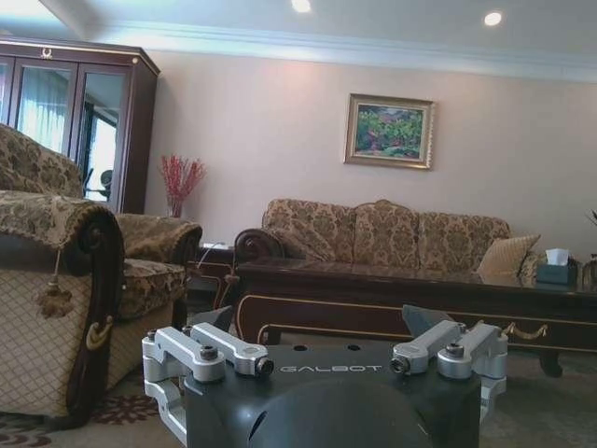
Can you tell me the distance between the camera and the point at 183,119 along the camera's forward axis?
3356 millimetres

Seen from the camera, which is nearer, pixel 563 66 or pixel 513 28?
pixel 513 28

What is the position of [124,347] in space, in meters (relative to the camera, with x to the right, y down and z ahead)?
(-0.634, 0.426, 1.319)

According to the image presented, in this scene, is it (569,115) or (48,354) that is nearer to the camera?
(48,354)

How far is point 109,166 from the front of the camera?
9.780 feet

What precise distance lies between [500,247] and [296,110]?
2.063m

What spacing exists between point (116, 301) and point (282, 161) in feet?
7.707

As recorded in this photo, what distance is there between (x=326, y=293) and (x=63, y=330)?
79.5 cm

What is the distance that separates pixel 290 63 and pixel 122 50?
4.645ft

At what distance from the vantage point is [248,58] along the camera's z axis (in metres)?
3.379

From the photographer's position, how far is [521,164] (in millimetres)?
3327

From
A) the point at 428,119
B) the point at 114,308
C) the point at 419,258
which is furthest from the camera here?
the point at 428,119

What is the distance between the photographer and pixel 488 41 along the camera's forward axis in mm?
3217

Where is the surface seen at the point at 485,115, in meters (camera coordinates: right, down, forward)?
(1.703, -1.052, 3.351)

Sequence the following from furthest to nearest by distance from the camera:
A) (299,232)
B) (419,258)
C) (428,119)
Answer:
(428,119) → (419,258) → (299,232)

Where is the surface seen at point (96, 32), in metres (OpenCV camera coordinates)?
(-1.894, -1.839, 3.382)

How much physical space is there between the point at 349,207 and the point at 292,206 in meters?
0.481

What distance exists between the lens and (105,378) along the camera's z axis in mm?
1195

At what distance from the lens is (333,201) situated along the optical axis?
3317 mm

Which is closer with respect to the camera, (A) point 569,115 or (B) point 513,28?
(B) point 513,28

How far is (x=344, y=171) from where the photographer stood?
3.335 meters

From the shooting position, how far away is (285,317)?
124.6cm

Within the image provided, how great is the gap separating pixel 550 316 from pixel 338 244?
1.828 meters
